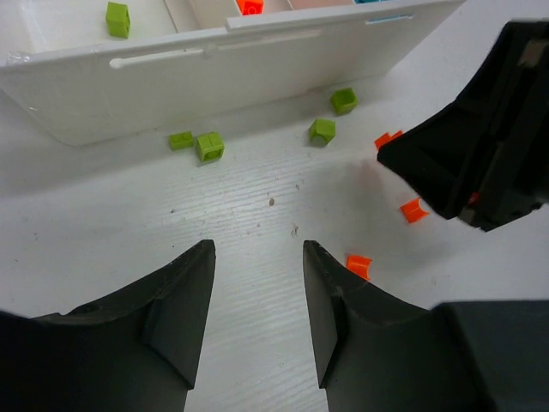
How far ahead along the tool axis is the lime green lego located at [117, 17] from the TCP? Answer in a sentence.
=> In the pointing direction, the distance still to close between the jaws and the lime green lego located at [117, 17] is 17.7 centimetres.
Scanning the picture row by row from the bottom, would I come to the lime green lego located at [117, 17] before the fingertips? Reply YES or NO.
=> NO.
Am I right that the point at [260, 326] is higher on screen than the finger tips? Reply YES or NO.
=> NO.
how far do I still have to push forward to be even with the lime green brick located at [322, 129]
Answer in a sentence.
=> For the fingertips to be even with the lime green brick located at [322, 129], the arm must advance 13.2 centimetres.
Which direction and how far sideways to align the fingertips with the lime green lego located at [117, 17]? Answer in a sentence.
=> Measured left/right from the fingertips, the lime green lego located at [117, 17] sits 10.8 centimetres to the left.
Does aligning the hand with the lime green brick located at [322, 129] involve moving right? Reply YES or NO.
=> YES
